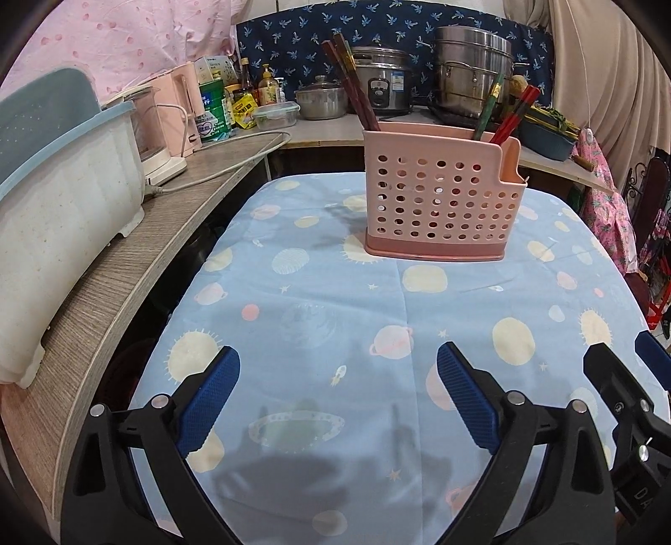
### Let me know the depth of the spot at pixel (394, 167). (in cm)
around 23 cm

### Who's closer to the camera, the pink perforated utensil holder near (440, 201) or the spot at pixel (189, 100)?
the pink perforated utensil holder near (440, 201)

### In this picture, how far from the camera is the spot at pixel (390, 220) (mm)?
around 275 mm

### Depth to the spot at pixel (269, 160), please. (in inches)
around 25 in

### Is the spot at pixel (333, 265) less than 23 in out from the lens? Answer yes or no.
yes

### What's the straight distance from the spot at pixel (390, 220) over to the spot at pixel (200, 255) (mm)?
around 392 mm

